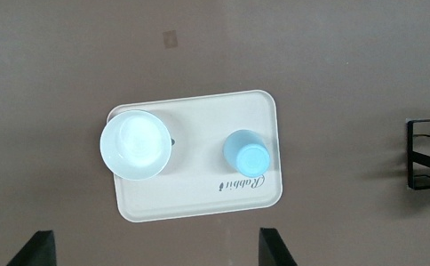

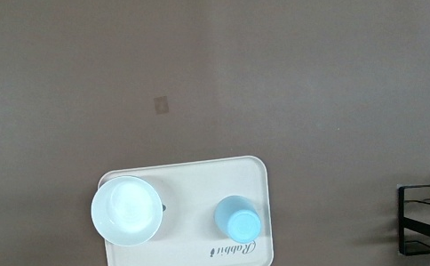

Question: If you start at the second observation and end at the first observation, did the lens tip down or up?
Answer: Down.

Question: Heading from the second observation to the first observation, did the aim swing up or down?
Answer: Down.

